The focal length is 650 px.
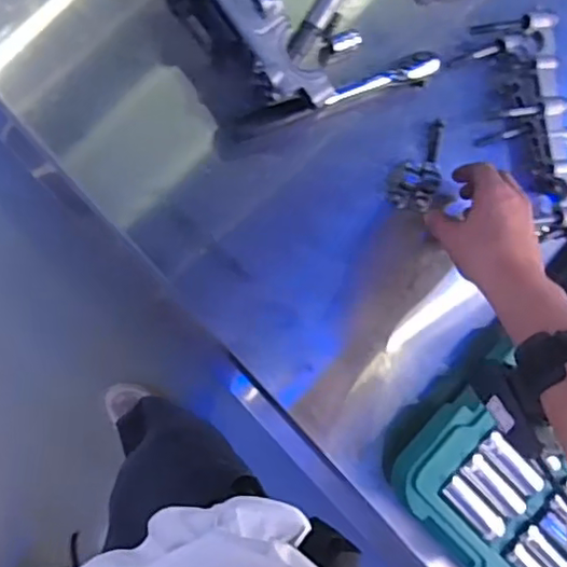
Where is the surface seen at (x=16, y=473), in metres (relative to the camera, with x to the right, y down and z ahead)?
(-0.574, 0.410, 1.355)

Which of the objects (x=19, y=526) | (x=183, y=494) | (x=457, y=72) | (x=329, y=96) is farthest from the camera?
(x=19, y=526)

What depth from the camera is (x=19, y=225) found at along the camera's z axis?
4.626 ft

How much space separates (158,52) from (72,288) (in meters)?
0.975

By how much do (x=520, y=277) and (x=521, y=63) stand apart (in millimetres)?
247

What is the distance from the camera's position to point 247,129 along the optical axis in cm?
55.3

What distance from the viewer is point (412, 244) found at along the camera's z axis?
596mm

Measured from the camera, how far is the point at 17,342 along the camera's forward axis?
1.415 metres

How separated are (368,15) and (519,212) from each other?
24.5 cm

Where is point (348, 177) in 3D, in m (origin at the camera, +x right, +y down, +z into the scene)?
(0.057, -0.095, 0.593)

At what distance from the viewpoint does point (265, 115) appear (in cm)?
55.7

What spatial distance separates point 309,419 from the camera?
1.887ft

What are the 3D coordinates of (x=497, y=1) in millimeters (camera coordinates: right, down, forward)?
(197, -262, 627)

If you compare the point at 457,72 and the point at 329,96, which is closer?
the point at 329,96

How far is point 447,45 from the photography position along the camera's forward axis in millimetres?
615

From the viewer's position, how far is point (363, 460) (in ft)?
1.897

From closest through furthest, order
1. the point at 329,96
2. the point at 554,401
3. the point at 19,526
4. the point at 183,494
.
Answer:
the point at 554,401, the point at 183,494, the point at 329,96, the point at 19,526

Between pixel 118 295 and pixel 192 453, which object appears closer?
pixel 192 453

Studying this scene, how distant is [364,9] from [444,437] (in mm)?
394

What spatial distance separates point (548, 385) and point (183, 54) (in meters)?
0.395

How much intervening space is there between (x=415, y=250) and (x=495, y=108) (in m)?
0.160

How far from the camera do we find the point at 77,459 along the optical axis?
1386 millimetres

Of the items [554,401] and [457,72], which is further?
[457,72]
